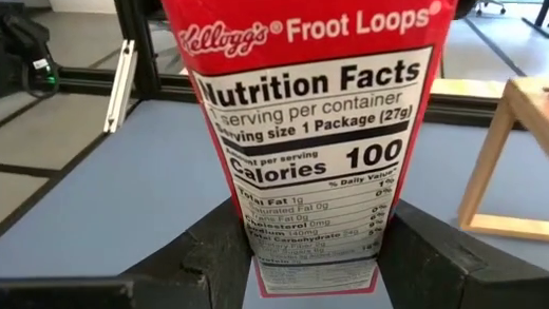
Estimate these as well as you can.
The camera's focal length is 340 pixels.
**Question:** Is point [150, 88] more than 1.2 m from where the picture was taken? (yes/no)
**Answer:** No.

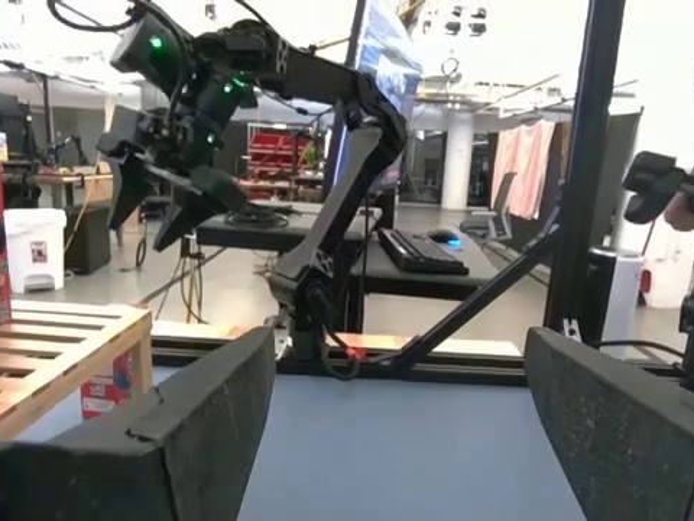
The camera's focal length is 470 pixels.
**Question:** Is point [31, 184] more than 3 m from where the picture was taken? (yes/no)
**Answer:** Yes.

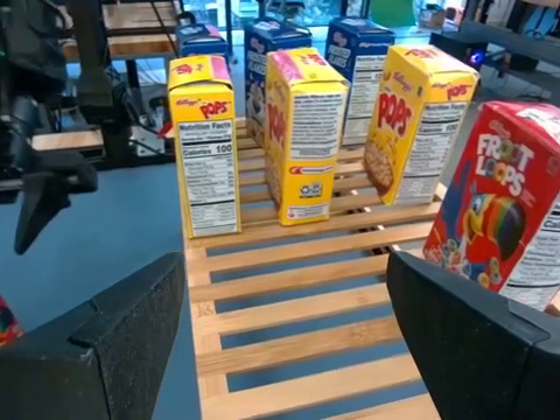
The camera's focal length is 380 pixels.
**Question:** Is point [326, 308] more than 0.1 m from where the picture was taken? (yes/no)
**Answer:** Yes.

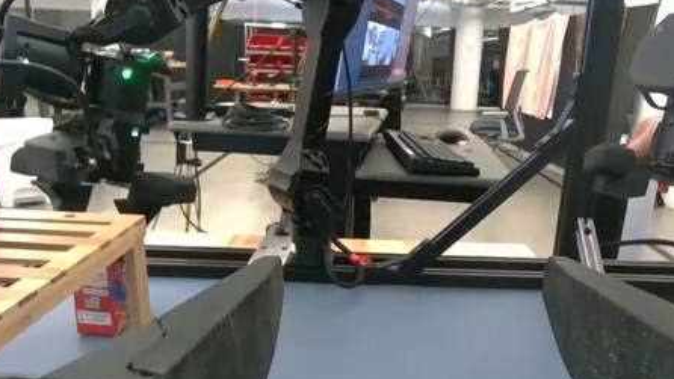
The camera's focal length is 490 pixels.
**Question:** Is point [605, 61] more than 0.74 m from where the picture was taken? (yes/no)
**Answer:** No.

